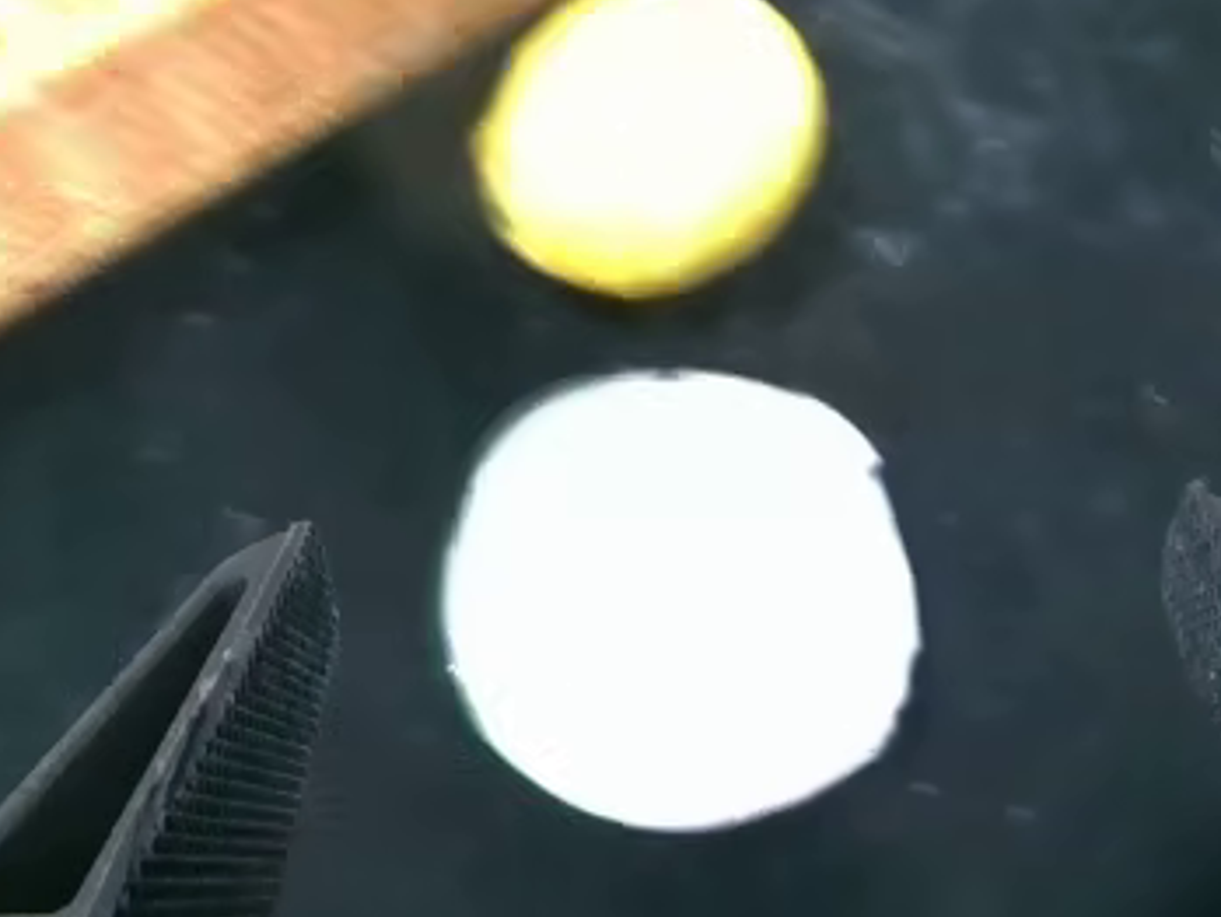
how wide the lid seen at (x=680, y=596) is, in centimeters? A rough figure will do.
11 cm
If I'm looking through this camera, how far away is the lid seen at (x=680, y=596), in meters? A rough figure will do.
0.26 m
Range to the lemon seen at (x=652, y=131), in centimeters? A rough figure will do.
25 cm
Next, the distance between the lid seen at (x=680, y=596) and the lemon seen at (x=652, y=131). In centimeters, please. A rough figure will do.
10 cm
